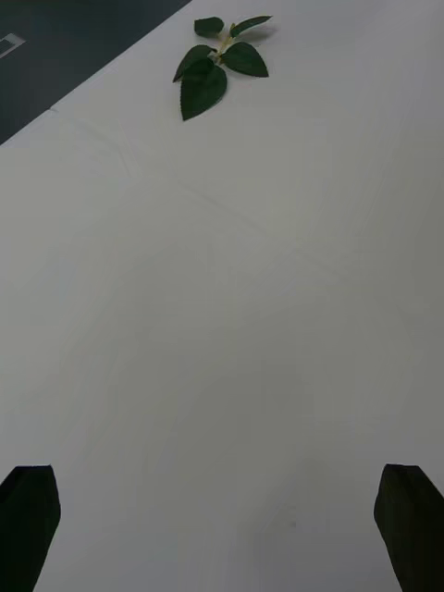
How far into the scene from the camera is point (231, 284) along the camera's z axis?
0.855ft

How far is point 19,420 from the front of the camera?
235 millimetres

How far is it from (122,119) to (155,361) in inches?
9.88

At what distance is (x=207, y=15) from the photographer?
0.420m

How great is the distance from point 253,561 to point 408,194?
267 mm

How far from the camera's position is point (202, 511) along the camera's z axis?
0.657ft

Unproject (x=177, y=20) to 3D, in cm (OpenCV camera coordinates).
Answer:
(-5.0, -32.5, 42.2)

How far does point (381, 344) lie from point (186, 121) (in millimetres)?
264

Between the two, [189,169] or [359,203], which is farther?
[189,169]

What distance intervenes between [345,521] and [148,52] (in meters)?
0.469

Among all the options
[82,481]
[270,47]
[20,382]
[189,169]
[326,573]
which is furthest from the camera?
[270,47]

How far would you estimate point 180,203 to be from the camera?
29.9 centimetres

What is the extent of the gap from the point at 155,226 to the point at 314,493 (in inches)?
8.50

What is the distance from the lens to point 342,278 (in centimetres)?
25.2

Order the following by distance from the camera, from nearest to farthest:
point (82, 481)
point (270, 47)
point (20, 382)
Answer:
point (82, 481)
point (20, 382)
point (270, 47)

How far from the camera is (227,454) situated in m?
0.212

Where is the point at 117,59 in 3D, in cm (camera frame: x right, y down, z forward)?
(-11.5, -26.6, 40.3)

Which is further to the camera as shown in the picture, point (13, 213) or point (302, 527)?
point (13, 213)

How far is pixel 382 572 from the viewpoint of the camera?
179mm

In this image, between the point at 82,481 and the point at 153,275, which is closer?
the point at 82,481

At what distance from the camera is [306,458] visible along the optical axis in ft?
0.675

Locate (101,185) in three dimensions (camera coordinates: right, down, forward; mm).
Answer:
(-105, -98, 319)

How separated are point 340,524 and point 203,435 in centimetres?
8.8
